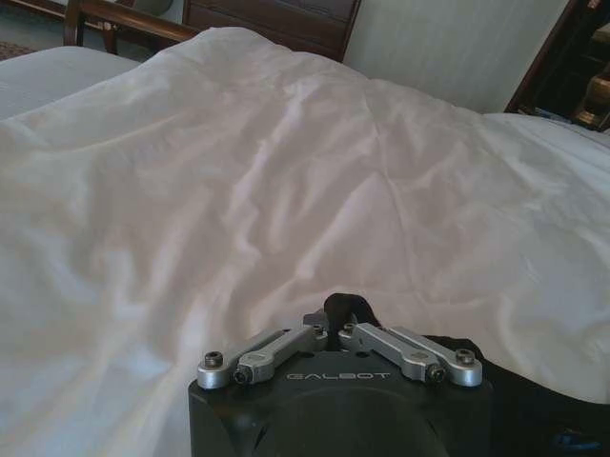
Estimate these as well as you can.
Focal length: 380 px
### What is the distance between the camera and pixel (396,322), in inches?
Roughly 13.0in from the viewpoint.

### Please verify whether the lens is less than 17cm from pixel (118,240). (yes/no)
no

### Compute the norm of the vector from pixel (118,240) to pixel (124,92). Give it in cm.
I get 31.5cm.

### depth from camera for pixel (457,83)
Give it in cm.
Maybe 316.4cm.

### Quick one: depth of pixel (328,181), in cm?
Around 51.5cm.

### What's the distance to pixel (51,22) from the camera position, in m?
The depth is 2.730m.

